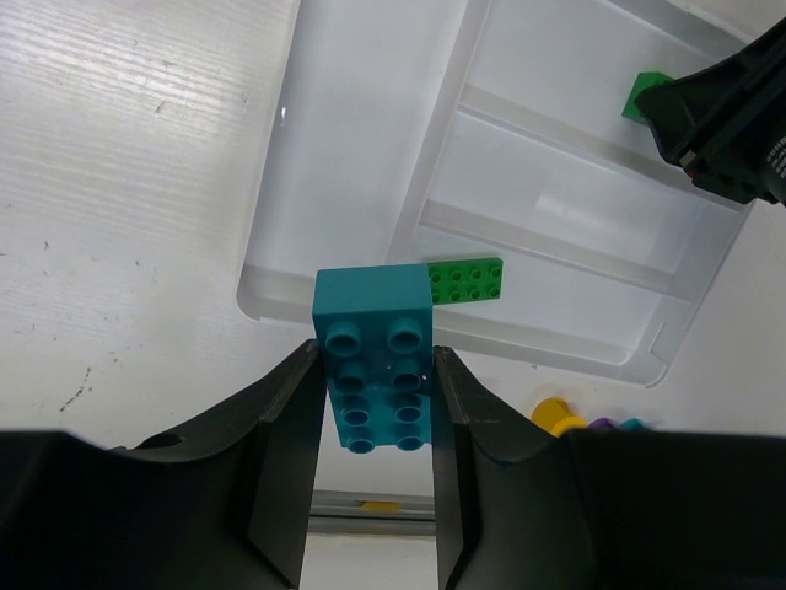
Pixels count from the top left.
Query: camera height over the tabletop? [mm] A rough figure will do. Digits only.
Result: 333
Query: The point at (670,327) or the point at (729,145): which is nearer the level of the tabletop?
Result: point at (670,327)
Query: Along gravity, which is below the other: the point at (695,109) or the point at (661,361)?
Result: point at (661,361)
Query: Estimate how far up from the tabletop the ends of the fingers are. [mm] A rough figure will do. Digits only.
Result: 203
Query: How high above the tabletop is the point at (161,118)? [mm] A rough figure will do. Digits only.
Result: 0
